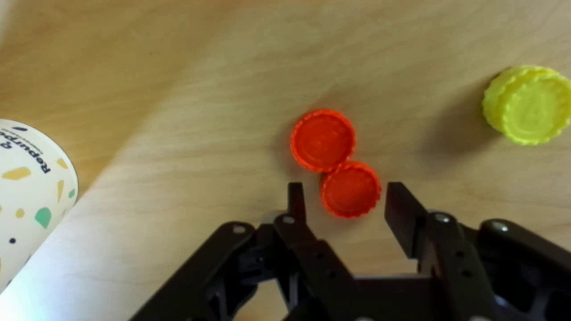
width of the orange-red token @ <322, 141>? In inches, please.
1.2
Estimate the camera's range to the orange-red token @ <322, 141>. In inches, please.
6.2
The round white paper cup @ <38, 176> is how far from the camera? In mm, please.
146
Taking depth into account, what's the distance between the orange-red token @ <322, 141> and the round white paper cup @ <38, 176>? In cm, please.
12.9
